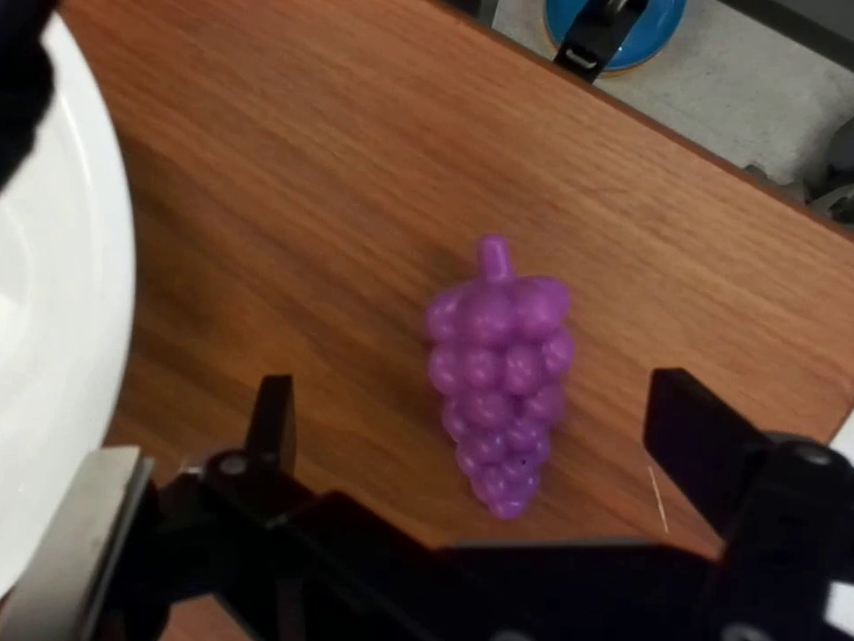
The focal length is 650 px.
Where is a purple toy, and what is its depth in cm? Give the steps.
Location: (504, 344)
Edges: (431, 379), (564, 374)
Size in pixels = sqrt((564 - 431)**2 + (379 - 374)**2) = 133 px
True size ~ 3.9 cm
Depth = focal length * true size / size in pixels = 650 * 3.9 / 133 = 19.1 cm
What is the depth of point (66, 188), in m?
0.219
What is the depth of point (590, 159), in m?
0.211
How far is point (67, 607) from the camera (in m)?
0.082
